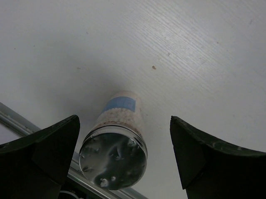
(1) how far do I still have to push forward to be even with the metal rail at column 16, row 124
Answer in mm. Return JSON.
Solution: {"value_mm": 68}
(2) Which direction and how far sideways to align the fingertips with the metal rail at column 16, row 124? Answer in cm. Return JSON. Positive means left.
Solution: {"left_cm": 19.9}
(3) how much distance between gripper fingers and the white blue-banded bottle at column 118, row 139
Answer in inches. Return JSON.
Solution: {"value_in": 1.1}
